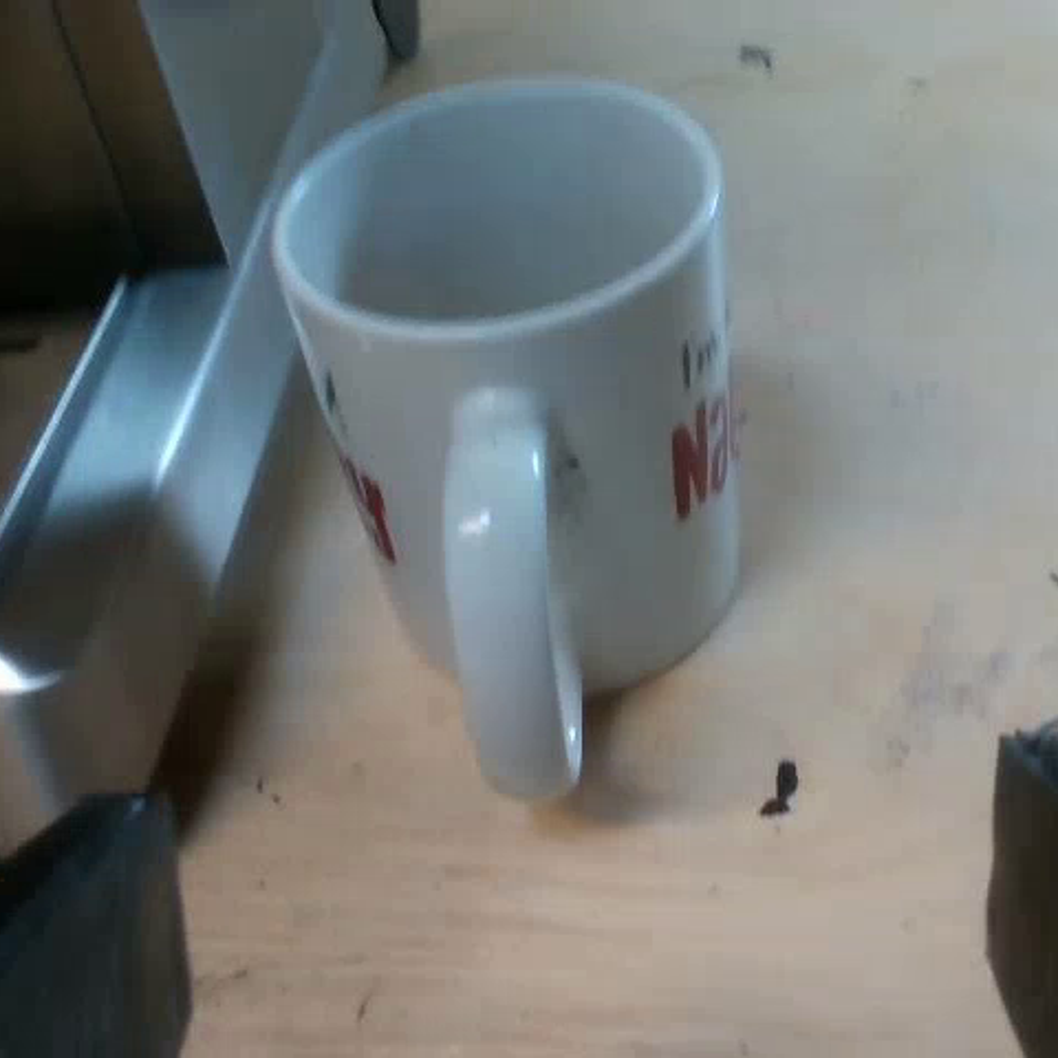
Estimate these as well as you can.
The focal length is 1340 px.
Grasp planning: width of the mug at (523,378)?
~7.6 centimeters
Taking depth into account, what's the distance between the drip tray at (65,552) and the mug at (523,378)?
~9.6 centimeters
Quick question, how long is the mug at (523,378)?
~12.5 centimeters
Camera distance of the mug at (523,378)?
~22.2 centimeters
